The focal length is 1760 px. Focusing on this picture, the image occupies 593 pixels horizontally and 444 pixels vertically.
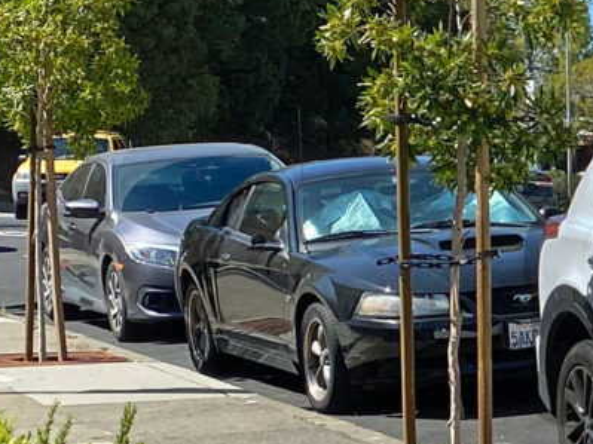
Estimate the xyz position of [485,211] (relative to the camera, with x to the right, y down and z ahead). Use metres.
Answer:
(0.75, -0.04, 7.02)

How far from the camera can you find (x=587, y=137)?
7.90 metres

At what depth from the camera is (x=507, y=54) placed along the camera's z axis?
275 inches

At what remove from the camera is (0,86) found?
12.8m

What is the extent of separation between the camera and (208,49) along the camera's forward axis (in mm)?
51529

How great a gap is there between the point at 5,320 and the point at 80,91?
428cm

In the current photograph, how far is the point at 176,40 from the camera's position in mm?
48075

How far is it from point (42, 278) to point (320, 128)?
1722 inches

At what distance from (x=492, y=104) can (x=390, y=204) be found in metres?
4.69

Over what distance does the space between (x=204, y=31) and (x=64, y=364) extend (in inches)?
1515

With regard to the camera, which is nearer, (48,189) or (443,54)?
(443,54)

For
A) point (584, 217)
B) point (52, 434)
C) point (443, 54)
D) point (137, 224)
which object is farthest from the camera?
point (137, 224)

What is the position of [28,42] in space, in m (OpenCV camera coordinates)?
(-1.91, -1.29, 12.52)

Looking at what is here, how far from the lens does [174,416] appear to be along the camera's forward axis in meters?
10.4

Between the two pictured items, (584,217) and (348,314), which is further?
(348,314)

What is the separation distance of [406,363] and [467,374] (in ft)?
11.6

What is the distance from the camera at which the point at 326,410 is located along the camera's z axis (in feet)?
34.9

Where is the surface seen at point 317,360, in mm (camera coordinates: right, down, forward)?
(128, 854, 10853)

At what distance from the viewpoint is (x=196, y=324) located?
1287 cm

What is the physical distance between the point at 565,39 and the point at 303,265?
3834mm

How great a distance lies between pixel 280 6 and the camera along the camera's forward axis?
53.5 meters

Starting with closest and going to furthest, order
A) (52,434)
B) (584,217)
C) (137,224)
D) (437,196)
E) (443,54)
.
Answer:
1. (443,54)
2. (584,217)
3. (52,434)
4. (437,196)
5. (137,224)

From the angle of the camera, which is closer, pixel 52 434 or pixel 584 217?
pixel 584 217
